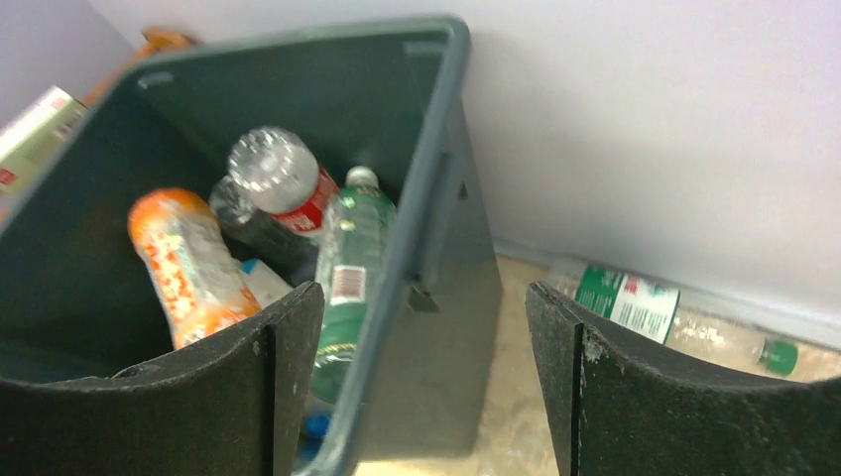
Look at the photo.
Suppose the camera sits at the origin with axes x right, y up, z forward. Where, in inches, is the orange bottle?
(-5.9, -1.6, 11.5)
